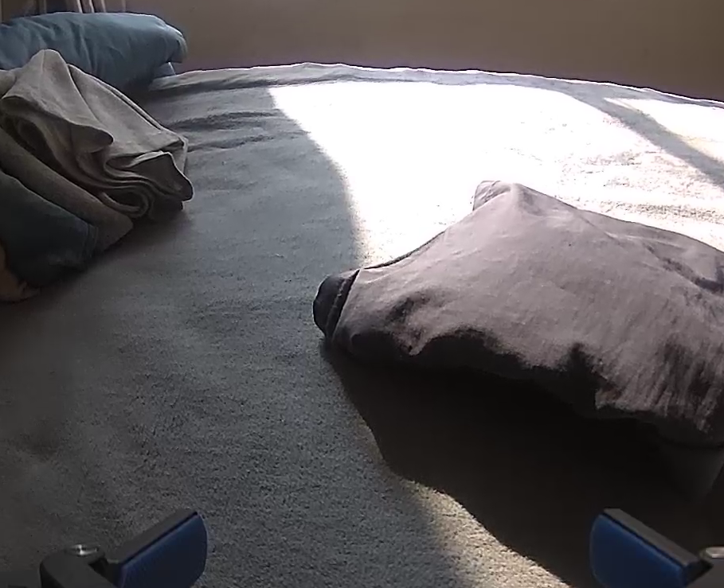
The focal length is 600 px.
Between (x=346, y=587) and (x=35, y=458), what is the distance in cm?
20.5

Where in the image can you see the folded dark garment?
(553, 310)

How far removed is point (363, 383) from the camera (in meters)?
0.353

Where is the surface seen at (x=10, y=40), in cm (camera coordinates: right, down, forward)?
(-49.8, -37.8, 69.1)

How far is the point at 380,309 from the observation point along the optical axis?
0.340 meters

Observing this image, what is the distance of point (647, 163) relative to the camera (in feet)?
2.186

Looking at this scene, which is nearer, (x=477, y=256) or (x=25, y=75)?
(x=477, y=256)

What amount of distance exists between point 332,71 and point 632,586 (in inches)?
38.77

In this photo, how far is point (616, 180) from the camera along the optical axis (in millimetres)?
613

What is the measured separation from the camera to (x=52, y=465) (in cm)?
30.7

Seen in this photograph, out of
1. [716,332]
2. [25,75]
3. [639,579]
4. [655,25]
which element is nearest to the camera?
[639,579]

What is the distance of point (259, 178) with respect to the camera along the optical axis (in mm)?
613

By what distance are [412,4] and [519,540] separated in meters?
1.620

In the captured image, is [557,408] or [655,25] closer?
[557,408]

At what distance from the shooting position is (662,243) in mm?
415

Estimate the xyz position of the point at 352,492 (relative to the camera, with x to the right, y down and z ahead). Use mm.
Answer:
(-5, 100, 289)

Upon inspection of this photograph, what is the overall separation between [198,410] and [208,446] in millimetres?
30

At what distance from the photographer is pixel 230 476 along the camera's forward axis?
0.980 ft
